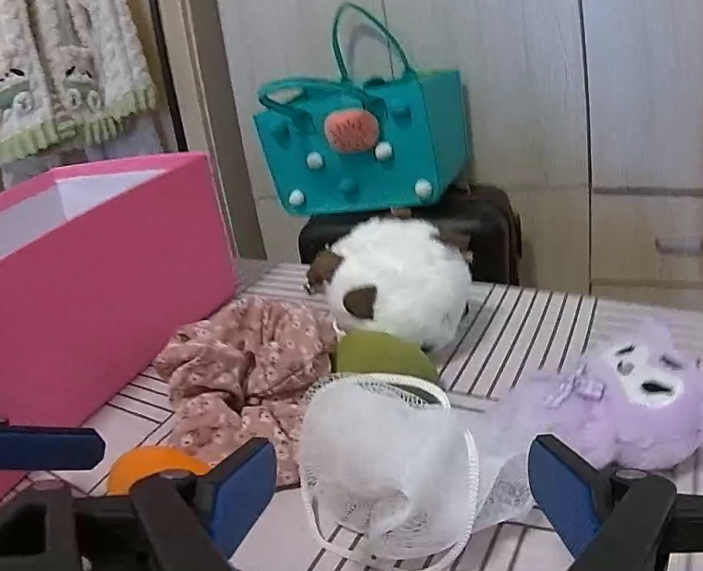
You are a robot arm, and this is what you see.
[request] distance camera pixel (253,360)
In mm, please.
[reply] 275 millimeters
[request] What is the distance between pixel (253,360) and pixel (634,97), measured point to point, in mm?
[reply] 894 millimeters
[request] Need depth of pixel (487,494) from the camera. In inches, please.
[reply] 7.1 inches
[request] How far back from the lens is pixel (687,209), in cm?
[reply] 93.3 centimeters
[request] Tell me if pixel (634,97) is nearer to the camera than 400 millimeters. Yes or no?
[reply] No
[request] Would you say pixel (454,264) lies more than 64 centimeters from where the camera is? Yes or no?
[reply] No
